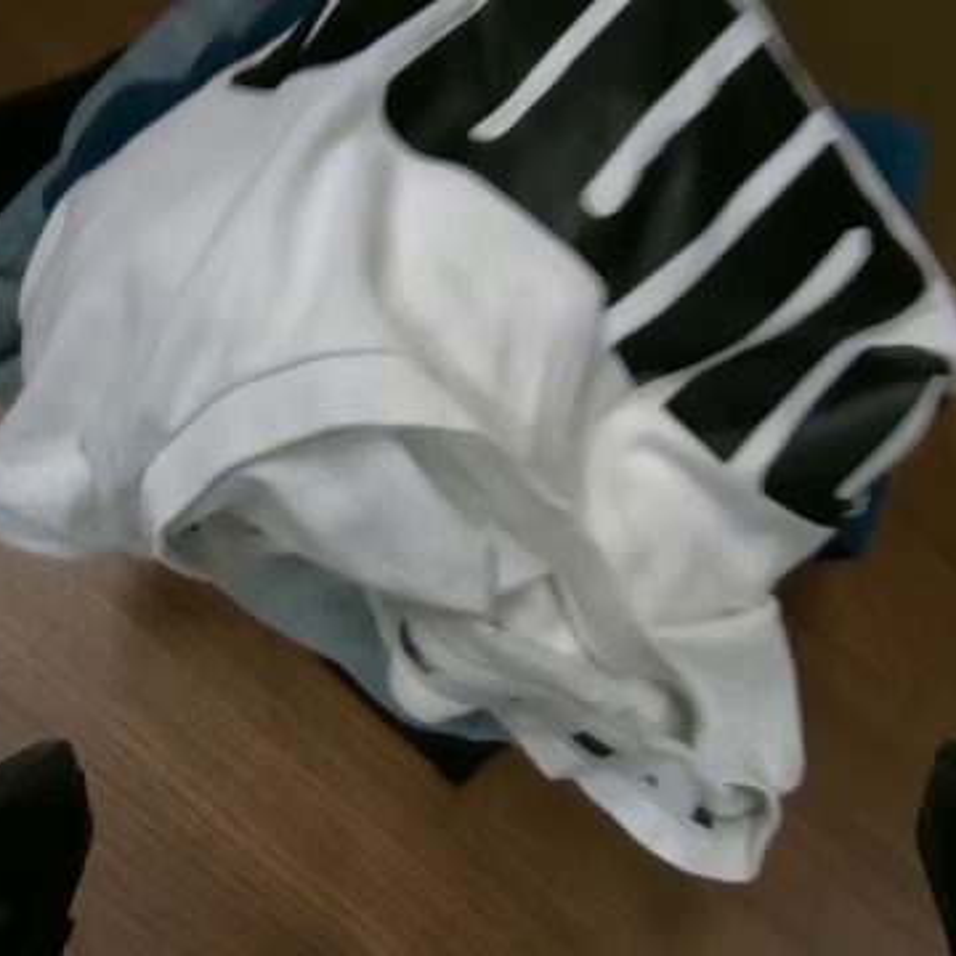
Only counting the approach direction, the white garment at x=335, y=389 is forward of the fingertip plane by 9 cm.
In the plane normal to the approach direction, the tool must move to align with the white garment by 3 cm left and 1 cm up.
